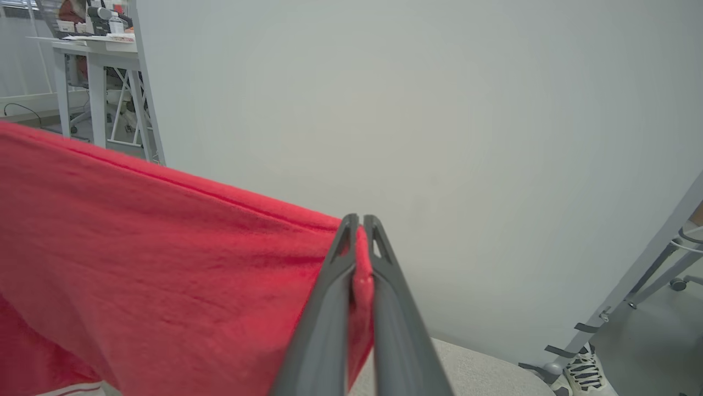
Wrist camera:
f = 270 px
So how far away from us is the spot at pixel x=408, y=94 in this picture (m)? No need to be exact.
Depth: 0.46m.
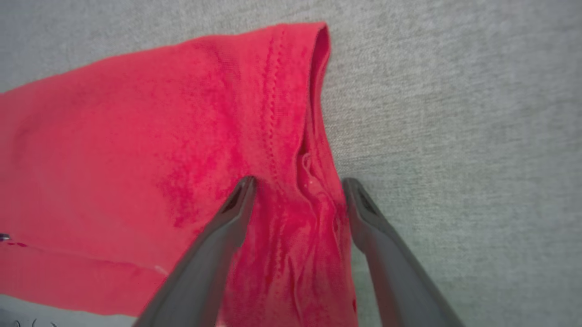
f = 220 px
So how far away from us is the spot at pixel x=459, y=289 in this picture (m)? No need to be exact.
Depth: 0.09m.
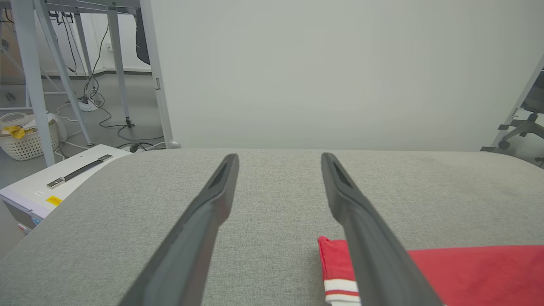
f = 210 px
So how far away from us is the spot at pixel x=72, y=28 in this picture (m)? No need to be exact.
Depth: 1.69m.
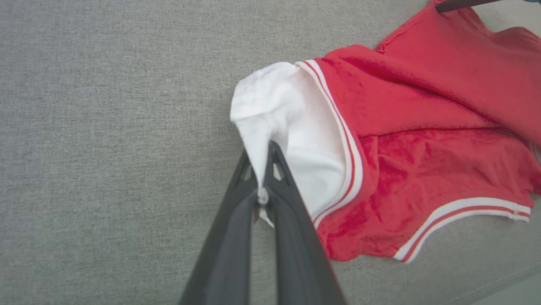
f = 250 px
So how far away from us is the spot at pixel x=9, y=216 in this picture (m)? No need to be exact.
Depth: 0.12m.
